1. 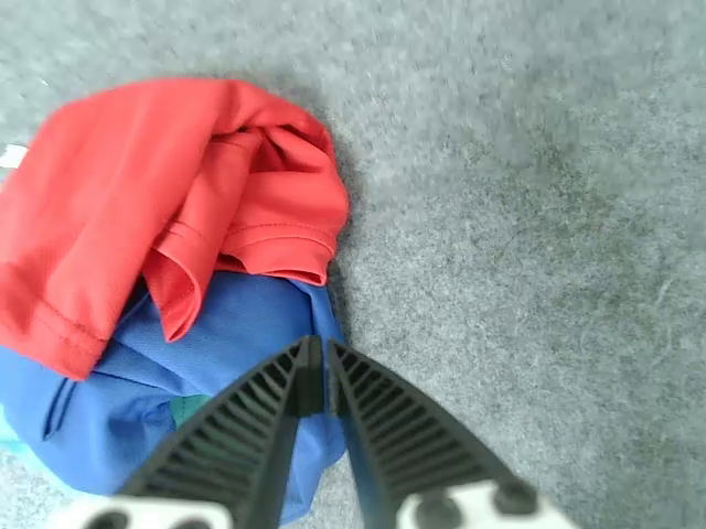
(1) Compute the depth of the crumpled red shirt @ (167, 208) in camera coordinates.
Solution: approx. 223 mm
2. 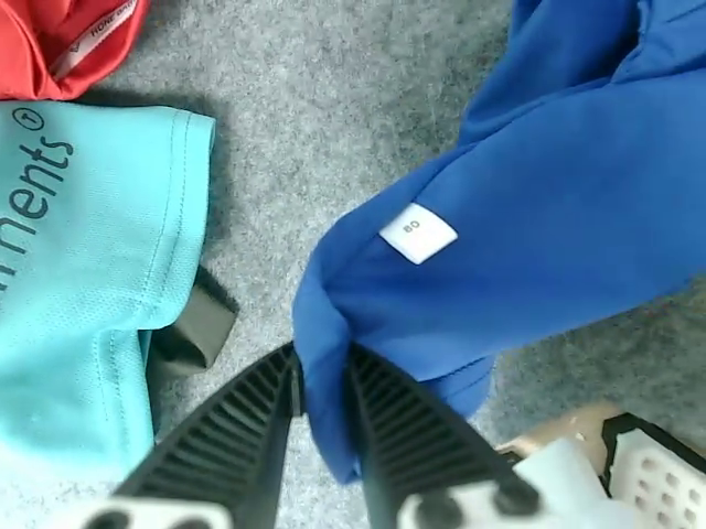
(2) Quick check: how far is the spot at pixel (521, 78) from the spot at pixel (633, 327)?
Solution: approx. 115 mm
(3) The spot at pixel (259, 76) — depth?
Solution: approx. 217 mm
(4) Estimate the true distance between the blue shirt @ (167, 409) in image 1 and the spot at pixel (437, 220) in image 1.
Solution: approx. 176 mm
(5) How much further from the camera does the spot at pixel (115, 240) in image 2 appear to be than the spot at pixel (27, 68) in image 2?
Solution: approx. 27 mm
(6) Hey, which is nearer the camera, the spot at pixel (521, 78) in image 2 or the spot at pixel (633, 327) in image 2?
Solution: the spot at pixel (521, 78) in image 2
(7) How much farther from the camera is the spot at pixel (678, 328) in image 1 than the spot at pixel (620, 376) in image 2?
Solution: 51 mm
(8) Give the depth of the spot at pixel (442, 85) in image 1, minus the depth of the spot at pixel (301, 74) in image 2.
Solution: 83 mm
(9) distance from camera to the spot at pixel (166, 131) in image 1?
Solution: approx. 235 mm
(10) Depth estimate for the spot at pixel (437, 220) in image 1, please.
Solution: approx. 292 mm
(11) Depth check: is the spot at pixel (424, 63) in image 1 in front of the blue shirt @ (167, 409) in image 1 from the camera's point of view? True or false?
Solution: false
